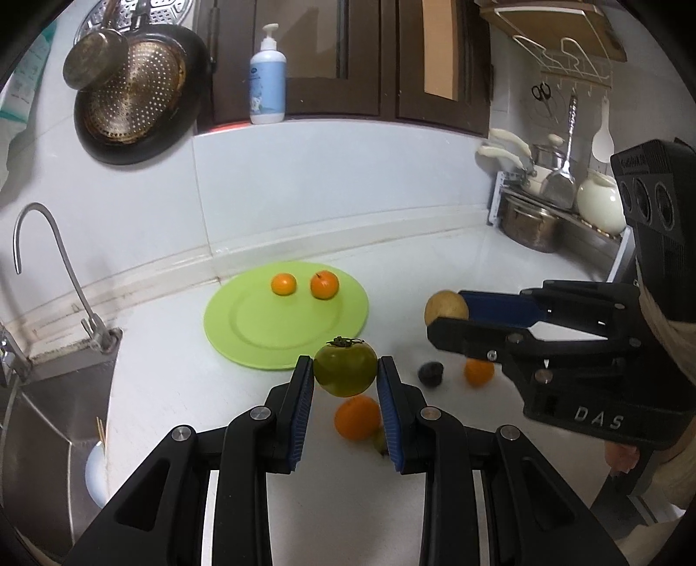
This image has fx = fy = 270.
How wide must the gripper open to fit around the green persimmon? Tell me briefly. The breadth of the green persimmon is about 2.9 cm.
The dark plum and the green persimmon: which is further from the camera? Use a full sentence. Measured from the camera, the farther of the dark plum and the green persimmon is the dark plum.
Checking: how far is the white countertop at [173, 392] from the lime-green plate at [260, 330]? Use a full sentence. The Euclidean distance from the white countertop to the lime-green plate measures 13.5 cm.
